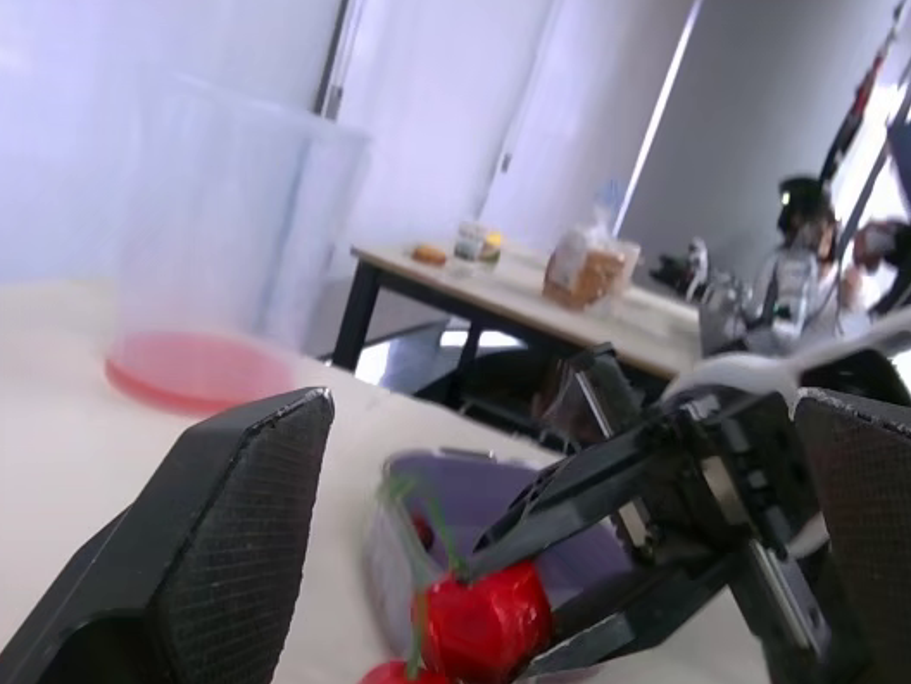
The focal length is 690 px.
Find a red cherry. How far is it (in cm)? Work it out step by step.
Position in the image: (487, 627)
Endpoints: (423, 643), (551, 618)
Apparent size = √((551 - 423)² + (643 - 618)²) = 130 px
Physical size ≈ 2.4 cm
Depth = focal length × physical size / apparent size = 690 × 2.4 / 130 = 12.7 cm
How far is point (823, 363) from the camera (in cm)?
16.6
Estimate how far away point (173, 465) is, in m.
0.070
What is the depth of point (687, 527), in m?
0.178
